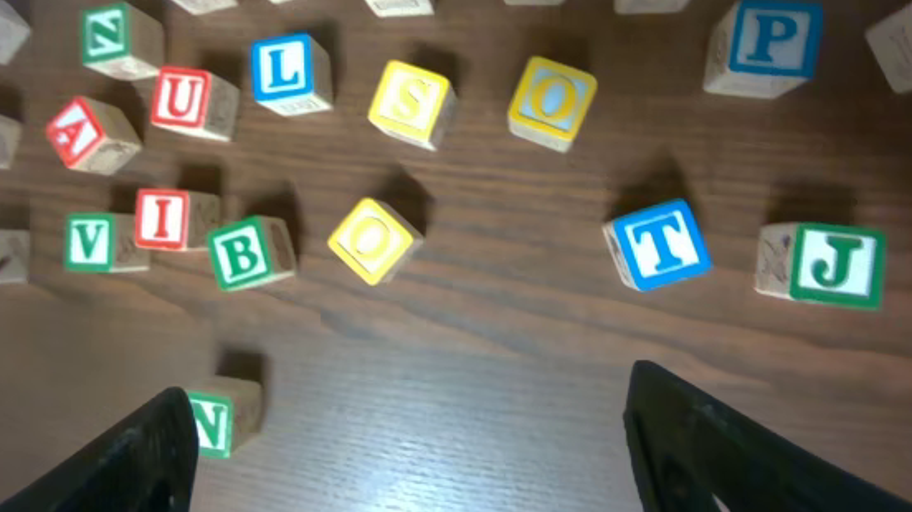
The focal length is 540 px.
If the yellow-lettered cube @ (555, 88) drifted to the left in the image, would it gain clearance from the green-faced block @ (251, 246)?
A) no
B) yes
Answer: A
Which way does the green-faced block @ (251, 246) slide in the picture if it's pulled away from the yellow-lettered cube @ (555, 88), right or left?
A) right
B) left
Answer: B
